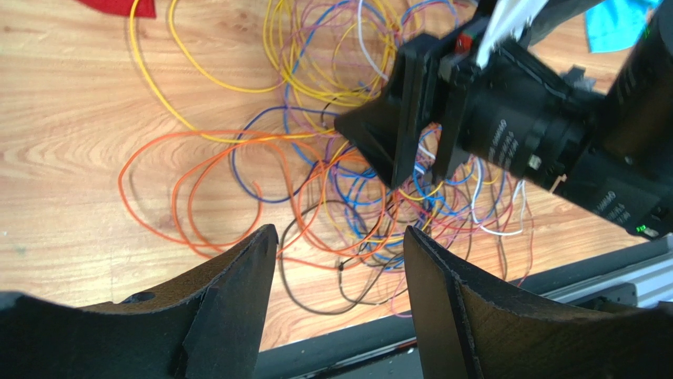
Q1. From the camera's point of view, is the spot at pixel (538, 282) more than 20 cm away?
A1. Yes

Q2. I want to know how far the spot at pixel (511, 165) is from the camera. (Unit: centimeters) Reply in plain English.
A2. Looking through the camera, the spot at pixel (511, 165) is about 19 cm away.

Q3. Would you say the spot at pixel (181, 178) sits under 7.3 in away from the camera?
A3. No

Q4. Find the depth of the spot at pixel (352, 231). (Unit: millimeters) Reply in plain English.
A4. From the lens, the spot at pixel (352, 231) is about 318 mm away.

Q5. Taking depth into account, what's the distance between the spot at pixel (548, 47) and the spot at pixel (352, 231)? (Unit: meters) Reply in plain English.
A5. In the real scene, the spot at pixel (548, 47) and the spot at pixel (352, 231) are separated by 0.38 m, point to point.

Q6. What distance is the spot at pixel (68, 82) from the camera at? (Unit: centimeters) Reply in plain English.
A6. In this image, the depth of the spot at pixel (68, 82) is roughly 23 cm.

